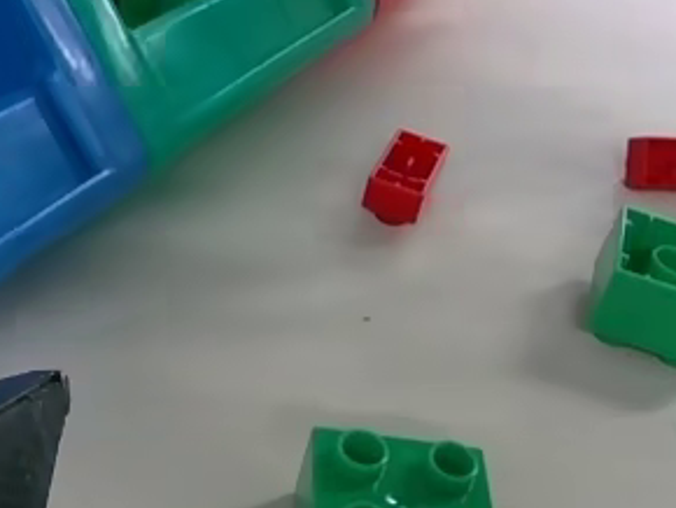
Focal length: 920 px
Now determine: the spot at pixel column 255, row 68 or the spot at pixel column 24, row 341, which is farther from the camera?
spot at pixel column 255, row 68

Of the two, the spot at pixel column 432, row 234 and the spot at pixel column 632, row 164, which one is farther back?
spot at pixel column 632, row 164

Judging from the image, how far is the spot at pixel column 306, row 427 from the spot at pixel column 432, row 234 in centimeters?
8.1

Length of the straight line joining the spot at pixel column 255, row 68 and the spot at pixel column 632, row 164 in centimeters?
12.7

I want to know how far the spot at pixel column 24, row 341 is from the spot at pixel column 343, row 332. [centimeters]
7.1

